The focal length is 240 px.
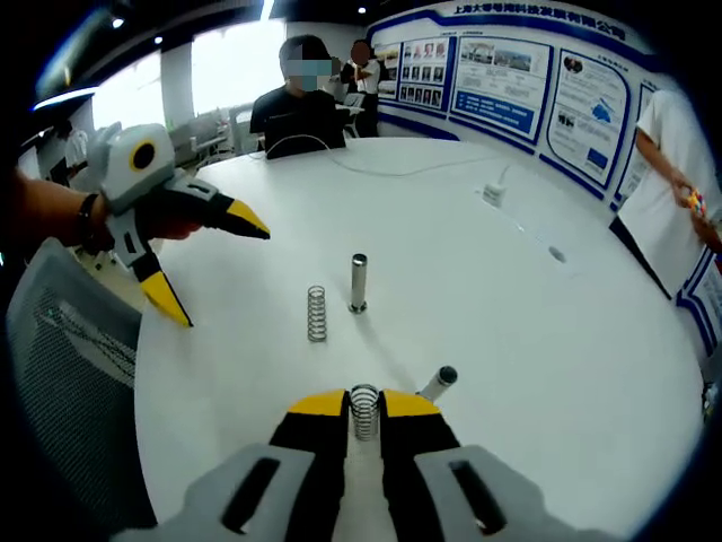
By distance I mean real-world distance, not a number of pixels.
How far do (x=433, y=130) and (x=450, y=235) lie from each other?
119.67 inches

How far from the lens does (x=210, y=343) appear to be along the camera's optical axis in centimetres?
17.5

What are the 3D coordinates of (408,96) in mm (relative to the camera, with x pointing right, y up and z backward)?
(636, 2639, -2678)

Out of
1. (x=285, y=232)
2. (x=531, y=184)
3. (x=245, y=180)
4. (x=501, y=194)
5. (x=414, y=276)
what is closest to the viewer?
(x=414, y=276)

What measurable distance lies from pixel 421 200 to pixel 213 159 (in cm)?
392.5

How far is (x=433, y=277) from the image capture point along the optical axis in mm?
250

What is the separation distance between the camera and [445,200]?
1.289 ft

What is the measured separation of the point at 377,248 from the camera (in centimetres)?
27.9

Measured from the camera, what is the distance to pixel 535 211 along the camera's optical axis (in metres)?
0.422

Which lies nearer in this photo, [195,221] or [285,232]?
[195,221]

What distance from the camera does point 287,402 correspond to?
15.0 cm

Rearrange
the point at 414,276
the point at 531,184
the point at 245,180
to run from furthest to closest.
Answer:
the point at 531,184 → the point at 245,180 → the point at 414,276

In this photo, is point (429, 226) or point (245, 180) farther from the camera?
point (245, 180)

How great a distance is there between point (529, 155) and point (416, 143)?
1.712 m

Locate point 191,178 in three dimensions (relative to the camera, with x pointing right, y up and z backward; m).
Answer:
(-0.176, 0.100, -0.177)

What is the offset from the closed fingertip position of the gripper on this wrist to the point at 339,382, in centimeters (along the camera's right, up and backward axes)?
(-2.4, -1.6, -4.0)

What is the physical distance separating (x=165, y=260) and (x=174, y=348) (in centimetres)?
16.2

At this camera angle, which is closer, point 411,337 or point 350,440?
point 350,440

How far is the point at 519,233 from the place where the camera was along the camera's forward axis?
341mm

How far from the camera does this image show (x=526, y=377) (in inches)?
6.54

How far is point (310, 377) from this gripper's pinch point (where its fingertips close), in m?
0.062

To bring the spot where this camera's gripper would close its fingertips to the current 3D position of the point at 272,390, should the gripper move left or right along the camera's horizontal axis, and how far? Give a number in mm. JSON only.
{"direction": "left", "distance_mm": 74}

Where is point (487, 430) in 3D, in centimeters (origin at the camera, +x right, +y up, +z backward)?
(9.4, -11.6, -13.6)

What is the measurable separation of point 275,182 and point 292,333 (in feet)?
1.129

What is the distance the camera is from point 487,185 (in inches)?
15.33

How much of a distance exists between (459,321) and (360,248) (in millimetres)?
138

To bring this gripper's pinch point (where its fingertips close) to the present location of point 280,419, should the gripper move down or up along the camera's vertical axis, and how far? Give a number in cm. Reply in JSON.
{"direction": "down", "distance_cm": 3.8}
